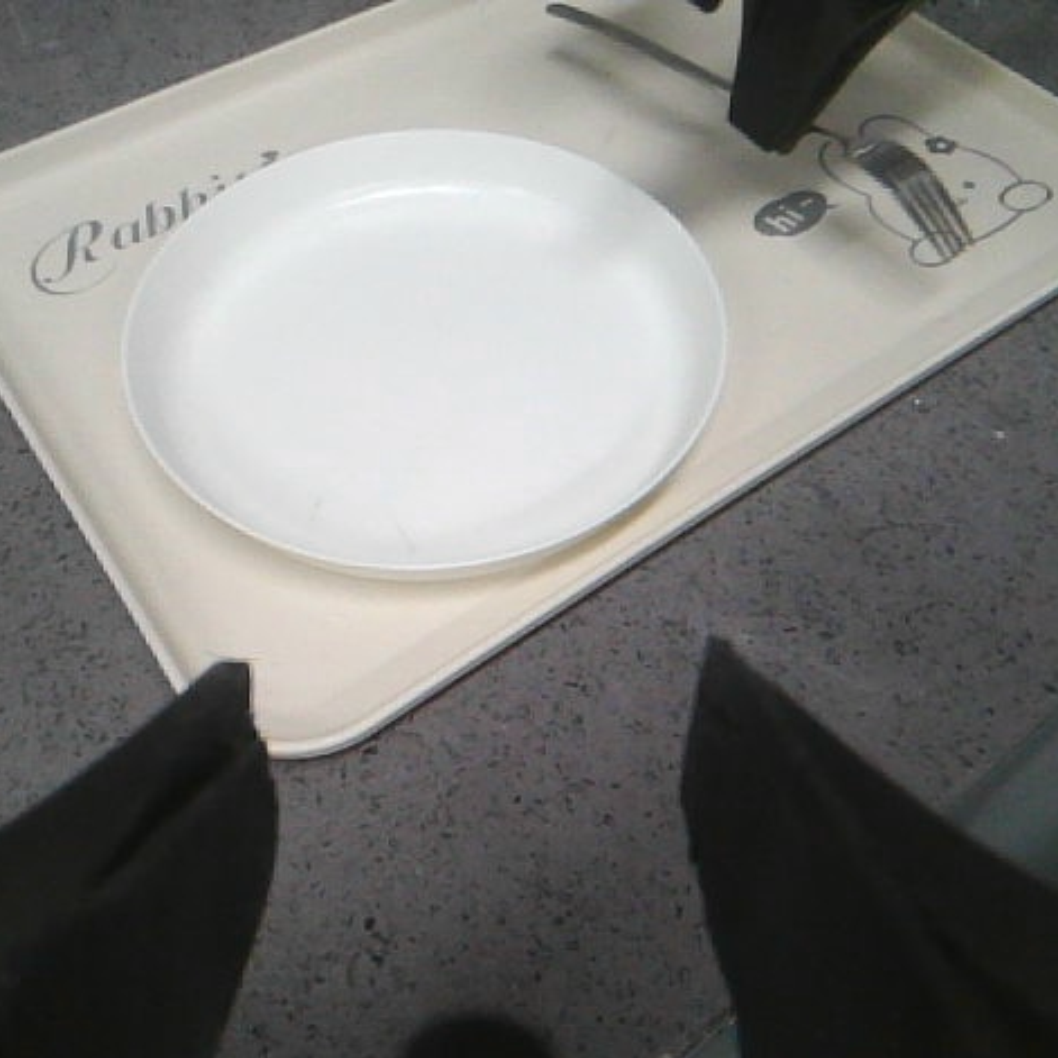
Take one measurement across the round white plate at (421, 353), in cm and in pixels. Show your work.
True span ≈ 18.1 cm
Edges: (124, 352), (724, 352)
Apparent span = 724 − 124 = 600 px
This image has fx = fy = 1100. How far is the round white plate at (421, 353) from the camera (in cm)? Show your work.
Distance from the camera = focal length × true span / apparent span = 1100 × 18.1 / 600 = 33.2 cm
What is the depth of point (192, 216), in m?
0.36
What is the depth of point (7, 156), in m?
0.40
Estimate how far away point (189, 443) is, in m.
0.33
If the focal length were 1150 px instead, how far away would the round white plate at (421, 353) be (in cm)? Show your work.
Distance from the camera = focal length × true span / apparent span = 1150 × 18.1 / 600 = 34.7 cm
